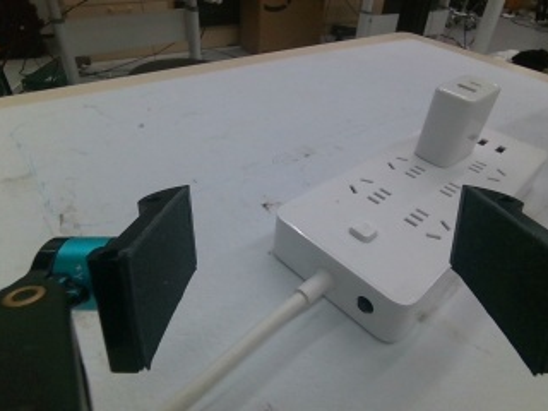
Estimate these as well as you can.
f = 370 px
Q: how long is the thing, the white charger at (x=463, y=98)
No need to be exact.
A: approx. 6 cm
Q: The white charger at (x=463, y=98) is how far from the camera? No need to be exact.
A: approx. 23 cm
